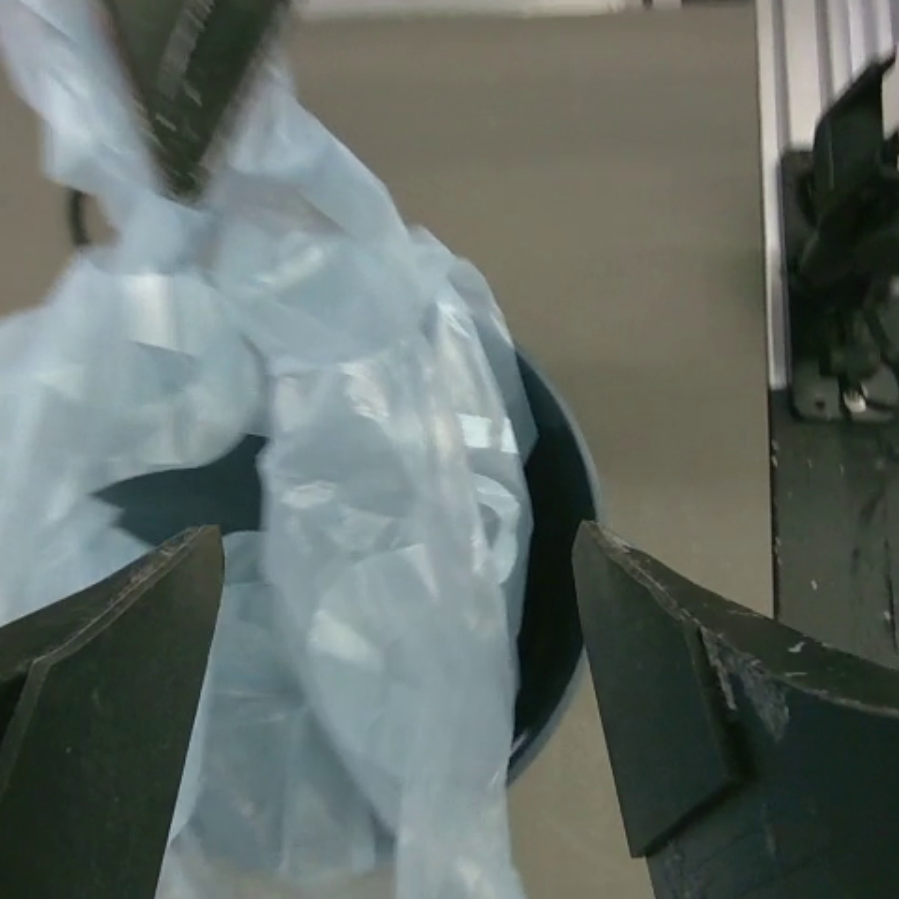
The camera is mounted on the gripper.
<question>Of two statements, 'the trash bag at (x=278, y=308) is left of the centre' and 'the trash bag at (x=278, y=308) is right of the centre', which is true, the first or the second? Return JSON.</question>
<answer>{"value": "the first"}</answer>
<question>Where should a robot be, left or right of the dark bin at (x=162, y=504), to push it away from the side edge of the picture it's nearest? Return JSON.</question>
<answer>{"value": "left"}</answer>
